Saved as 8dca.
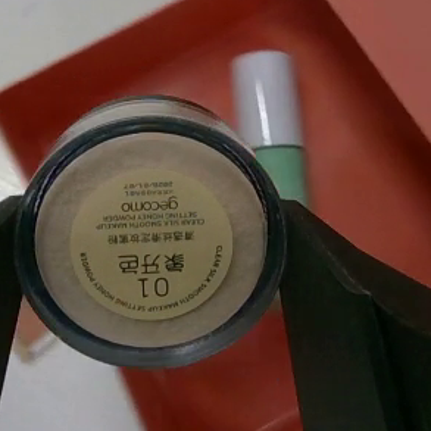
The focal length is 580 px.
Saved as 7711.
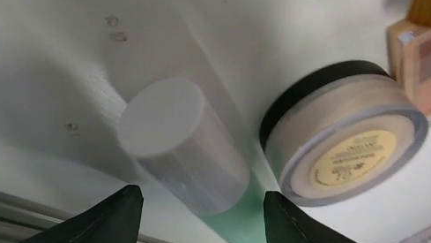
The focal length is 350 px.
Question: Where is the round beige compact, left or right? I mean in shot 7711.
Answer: right

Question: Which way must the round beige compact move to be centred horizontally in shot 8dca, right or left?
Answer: right

